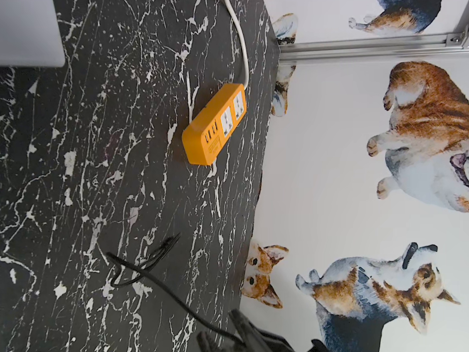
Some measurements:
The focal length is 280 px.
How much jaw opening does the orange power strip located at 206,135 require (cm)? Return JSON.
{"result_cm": 5.9}
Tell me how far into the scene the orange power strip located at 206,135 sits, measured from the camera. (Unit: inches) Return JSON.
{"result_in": 14.9}
